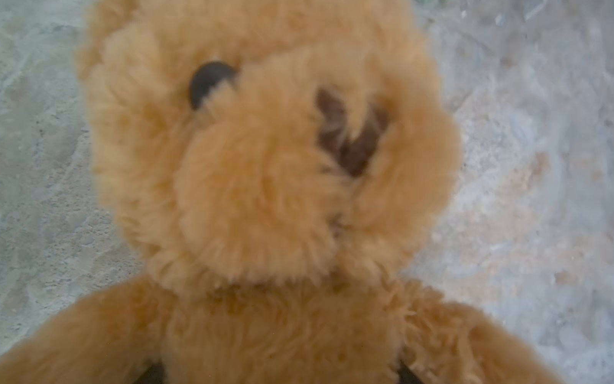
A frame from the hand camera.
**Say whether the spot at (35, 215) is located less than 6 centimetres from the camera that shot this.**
No

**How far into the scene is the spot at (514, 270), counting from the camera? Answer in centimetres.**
16.5

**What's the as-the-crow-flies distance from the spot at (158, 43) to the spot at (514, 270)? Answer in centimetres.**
20.7

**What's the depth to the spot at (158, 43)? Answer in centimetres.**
7.2

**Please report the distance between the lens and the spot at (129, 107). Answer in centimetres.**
7.2

